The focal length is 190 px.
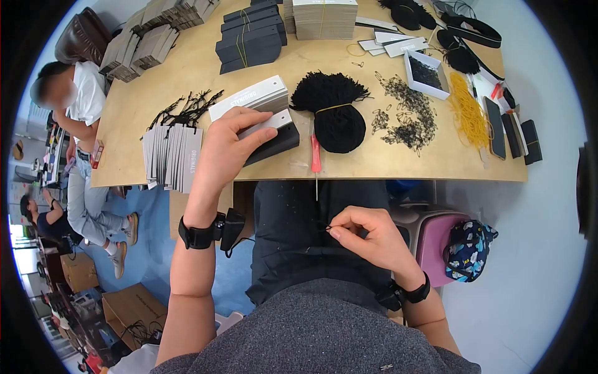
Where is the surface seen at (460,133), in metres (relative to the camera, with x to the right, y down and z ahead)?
(0.341, -0.124, 0.288)

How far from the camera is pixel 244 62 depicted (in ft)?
1.046

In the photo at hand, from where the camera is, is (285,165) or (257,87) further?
(285,165)

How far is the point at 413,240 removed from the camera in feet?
1.920

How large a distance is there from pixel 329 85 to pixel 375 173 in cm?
16.7

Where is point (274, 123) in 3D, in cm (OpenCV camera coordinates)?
(-3.6, -9.6, 25.6)

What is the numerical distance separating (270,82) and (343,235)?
0.250 meters

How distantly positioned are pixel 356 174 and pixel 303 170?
0.088 m

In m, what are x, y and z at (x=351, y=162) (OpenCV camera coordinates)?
(0.084, -0.048, 0.308)

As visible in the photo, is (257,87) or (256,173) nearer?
(257,87)

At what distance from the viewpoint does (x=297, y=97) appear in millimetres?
314

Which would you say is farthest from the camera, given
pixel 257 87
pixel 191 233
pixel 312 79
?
pixel 312 79

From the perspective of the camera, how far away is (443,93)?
27.5 cm

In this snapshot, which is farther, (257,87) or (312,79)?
(312,79)

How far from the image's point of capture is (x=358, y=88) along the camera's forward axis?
31.0 cm

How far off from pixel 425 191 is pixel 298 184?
2.786ft

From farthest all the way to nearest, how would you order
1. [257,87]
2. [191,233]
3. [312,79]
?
[312,79] → [257,87] → [191,233]

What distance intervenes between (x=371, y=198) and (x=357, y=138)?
18.9 cm

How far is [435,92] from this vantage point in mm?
280

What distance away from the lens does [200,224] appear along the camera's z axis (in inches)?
8.65

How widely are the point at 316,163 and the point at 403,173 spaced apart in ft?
0.502

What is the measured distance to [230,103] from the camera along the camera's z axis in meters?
0.265

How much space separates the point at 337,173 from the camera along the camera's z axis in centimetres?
30.8
